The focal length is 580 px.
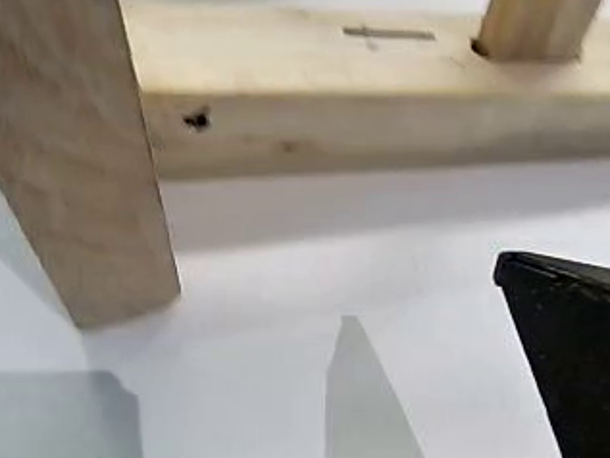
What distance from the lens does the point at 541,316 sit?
9.3 cm

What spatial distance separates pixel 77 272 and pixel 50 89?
0.045 meters

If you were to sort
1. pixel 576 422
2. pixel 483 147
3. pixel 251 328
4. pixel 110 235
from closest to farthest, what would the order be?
1. pixel 576 422
2. pixel 110 235
3. pixel 251 328
4. pixel 483 147

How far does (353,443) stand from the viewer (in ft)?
0.419

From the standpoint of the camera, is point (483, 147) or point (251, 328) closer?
point (251, 328)

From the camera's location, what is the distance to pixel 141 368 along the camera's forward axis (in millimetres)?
129

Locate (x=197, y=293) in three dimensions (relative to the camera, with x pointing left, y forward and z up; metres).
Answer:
(0.027, 0.142, -0.016)

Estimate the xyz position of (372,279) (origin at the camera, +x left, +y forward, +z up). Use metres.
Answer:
(-0.017, 0.153, -0.013)

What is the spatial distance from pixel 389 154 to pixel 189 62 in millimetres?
63

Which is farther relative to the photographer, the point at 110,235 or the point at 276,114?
the point at 276,114

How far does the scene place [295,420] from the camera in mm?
129

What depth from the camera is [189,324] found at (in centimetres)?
13.7

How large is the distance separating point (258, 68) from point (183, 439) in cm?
9.1

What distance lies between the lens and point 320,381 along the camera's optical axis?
0.135 metres

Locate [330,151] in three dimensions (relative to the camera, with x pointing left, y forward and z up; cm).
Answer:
(-0.7, 16.5, 2.2)

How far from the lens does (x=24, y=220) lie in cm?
9.9

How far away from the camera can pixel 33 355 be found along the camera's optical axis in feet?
0.412

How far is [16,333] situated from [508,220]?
13.2 cm

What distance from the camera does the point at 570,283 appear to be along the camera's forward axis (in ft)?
0.282

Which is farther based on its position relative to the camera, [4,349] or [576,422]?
[4,349]

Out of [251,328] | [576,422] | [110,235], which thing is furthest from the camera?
[251,328]

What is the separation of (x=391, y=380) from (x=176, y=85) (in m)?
0.086

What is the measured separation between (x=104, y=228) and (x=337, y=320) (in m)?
0.062
